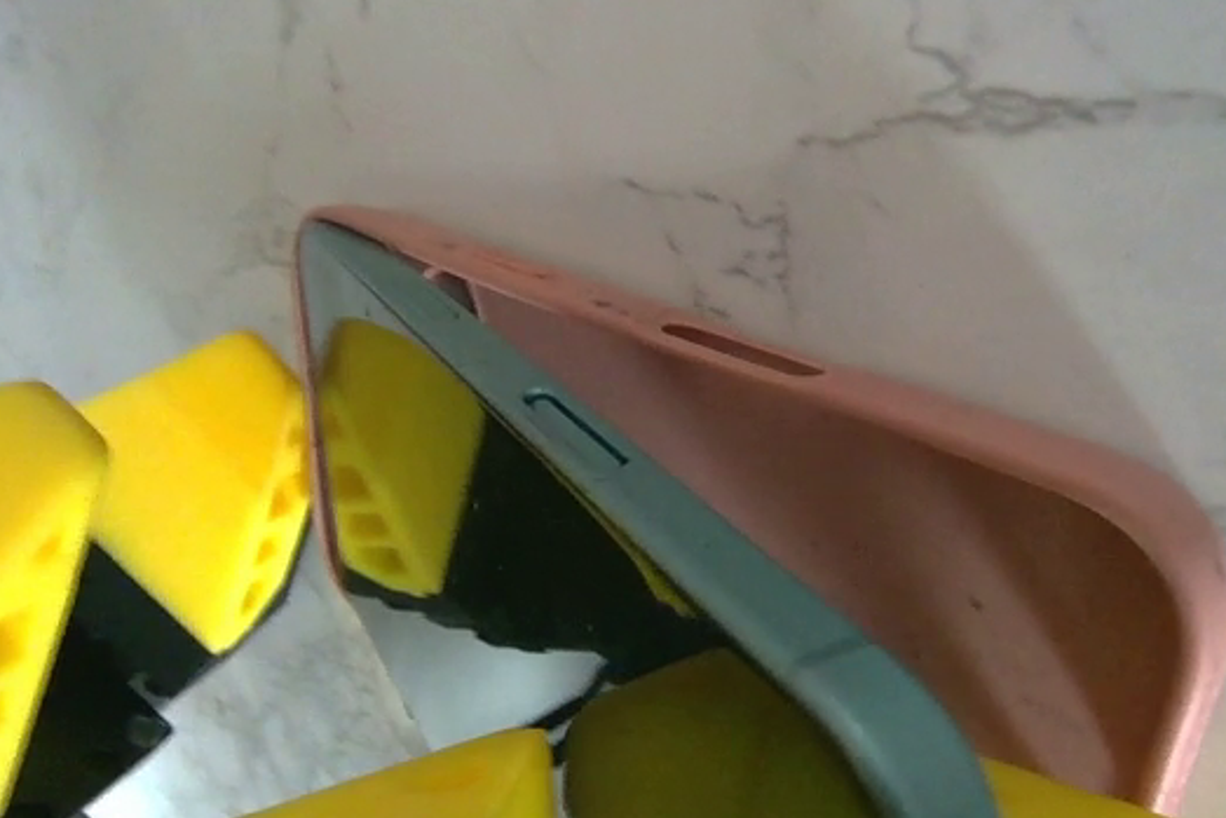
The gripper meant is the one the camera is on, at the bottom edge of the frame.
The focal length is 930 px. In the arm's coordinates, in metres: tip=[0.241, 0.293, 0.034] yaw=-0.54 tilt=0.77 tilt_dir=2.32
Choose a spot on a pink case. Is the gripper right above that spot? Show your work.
Pink case: pixel (901, 537)
Spot straight below the gripper: (717, 783)
Error right in the picture ≈ 0.009 m
Error up in the picture ≈ 0.024 m
Picture right, in the arm's axes = (cos(yaw), sin(yaw)) = (cos(-0.54), sin(-0.54)) = (0.858, -0.514)
Picture up, in the arm's axes = (-sin(yaw), cos(yaw)) = (0.514, 0.858)
Move = error right · picture right + error up · picture up = 0.009 · (0.858, -0.514) + 0.024 · (0.514, 0.858) = (0.020, 0.016) m
Target = tip + move = (0.241, 0.293) + (0.020, 0.016) = (0.261, 0.309) m
Distance to move = √(0.020² + 0.016²) = 0.026 m
Lined up (within 0.02 m)? 0.026 ≥ 0.02, so no
